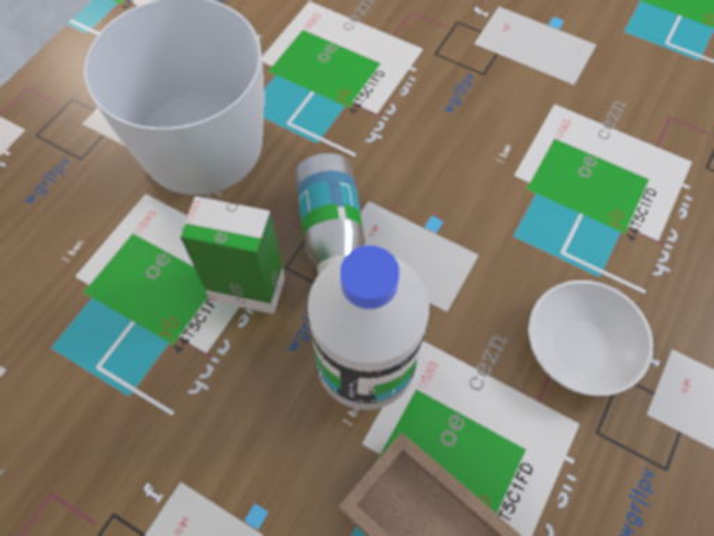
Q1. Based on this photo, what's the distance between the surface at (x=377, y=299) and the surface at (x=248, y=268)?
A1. 11 centimeters

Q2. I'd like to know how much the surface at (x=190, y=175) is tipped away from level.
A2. 82 deg

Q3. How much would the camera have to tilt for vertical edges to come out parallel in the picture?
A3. 63 deg

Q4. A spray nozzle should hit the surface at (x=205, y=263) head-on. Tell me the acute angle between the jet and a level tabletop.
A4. 0 deg

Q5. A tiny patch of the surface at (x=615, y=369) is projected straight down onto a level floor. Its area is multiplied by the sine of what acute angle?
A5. 58 deg

